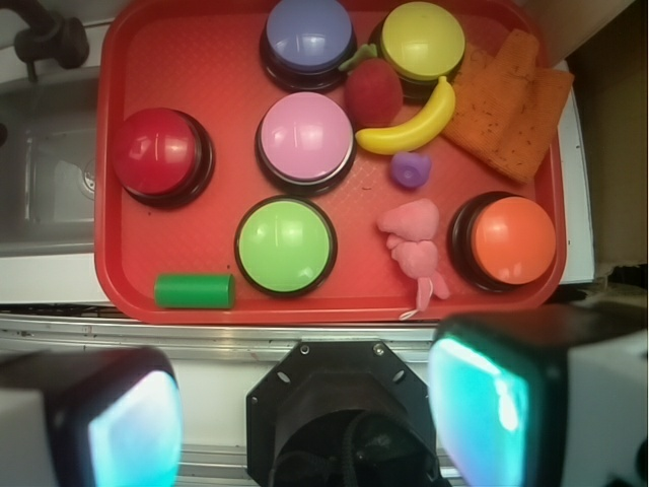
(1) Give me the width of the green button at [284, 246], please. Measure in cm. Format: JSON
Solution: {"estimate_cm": 8.1}
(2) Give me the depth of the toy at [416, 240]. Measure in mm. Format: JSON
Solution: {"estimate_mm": 262}
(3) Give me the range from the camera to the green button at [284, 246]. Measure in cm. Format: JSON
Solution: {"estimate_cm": 25.9}
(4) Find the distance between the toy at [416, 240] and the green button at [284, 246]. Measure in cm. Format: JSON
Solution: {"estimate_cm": 10.3}
